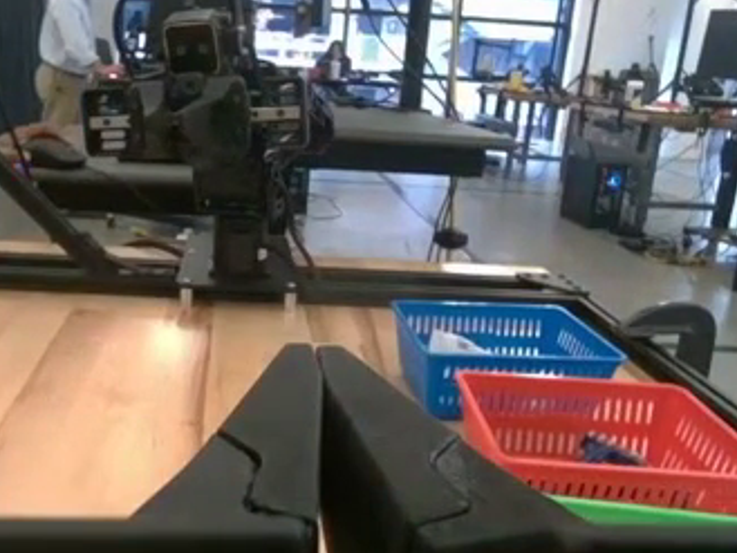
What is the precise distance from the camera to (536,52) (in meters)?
4.902

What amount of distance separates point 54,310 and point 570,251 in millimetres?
3813

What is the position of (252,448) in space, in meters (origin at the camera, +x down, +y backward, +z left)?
(0.017, -0.071, 0.012)

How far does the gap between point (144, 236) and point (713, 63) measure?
429.9 centimetres

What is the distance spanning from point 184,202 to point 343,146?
254 mm

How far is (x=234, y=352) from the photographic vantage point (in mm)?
625

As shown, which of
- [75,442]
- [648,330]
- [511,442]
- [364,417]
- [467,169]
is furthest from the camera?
[467,169]

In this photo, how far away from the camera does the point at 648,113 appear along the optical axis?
4550 mm

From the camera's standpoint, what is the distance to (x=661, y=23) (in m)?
4.941

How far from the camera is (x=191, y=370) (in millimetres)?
581

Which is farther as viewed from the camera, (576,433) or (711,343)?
(711,343)

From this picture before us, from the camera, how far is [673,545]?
37mm

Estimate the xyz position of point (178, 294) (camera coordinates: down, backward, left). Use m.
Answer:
(0.019, -0.740, 0.199)

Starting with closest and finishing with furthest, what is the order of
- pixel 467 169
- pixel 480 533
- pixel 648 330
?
pixel 480 533, pixel 648 330, pixel 467 169

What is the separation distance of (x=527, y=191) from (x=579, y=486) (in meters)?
5.203

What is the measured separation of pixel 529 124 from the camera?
5.102 meters

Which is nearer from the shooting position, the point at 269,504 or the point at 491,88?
the point at 269,504

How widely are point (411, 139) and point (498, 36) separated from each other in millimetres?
4043

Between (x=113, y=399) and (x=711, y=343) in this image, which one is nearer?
(x=113, y=399)

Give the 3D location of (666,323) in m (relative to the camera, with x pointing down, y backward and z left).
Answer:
(0.043, -0.730, -0.273)

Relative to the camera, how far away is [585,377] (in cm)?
55.1

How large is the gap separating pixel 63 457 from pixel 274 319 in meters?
0.302

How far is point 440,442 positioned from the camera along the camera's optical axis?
76mm
